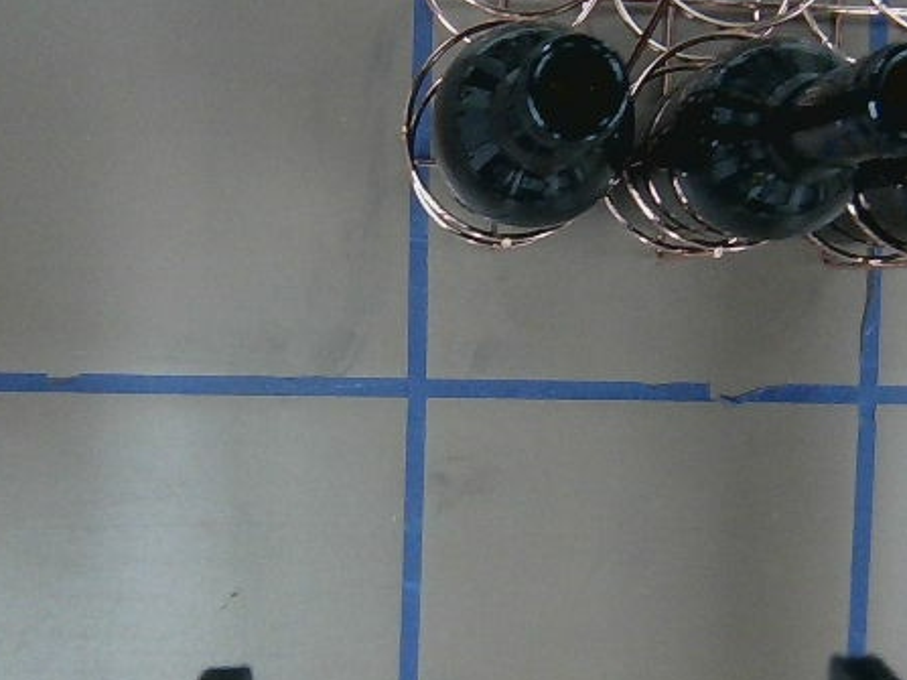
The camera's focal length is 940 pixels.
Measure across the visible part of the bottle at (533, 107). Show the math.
Physical span ≈ 6.9 cm
Opposite edges: (533, 25), (533, 226)
Span in the image = 226 - 25 = 201 px
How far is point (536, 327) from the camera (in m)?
0.489
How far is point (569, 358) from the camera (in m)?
0.490
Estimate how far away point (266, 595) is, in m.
0.492
